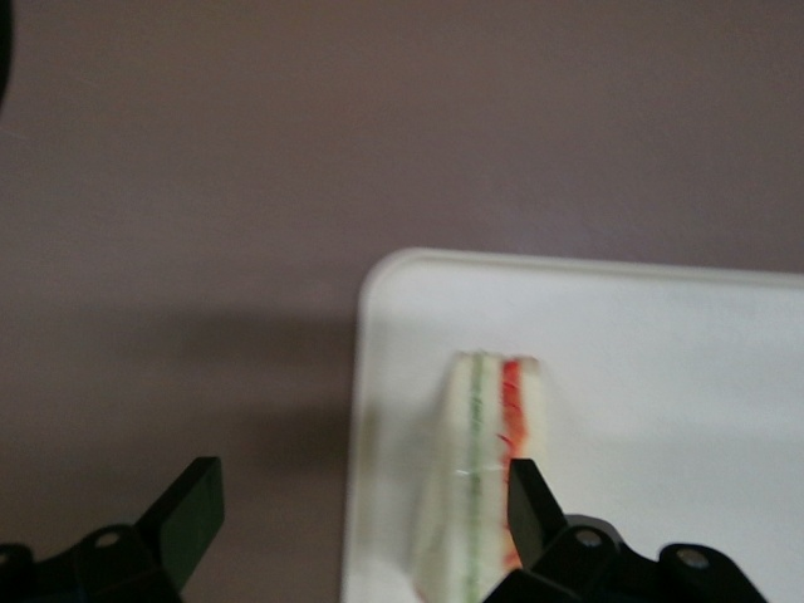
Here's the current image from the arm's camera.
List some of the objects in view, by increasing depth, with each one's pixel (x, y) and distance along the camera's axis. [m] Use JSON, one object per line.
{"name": "wrapped sandwich", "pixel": [491, 412], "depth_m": 0.267}
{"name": "white plastic tray", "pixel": [675, 396], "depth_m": 0.290}

